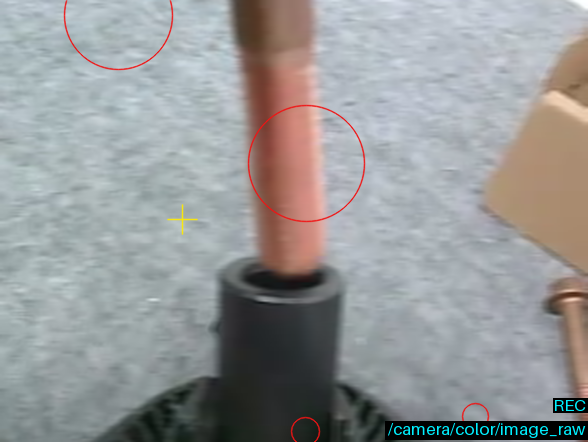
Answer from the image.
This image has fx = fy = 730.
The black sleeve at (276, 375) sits eleven centimetres from the camera.
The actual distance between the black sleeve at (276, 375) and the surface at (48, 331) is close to seventeen centimetres.
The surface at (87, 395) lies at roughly twenty-five centimetres from the camera.
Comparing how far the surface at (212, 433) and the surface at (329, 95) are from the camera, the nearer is the surface at (212, 433).
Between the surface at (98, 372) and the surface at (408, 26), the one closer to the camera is the surface at (98, 372).
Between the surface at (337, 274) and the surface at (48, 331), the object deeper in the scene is the surface at (48, 331).
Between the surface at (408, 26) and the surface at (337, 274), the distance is thirty-three centimetres.
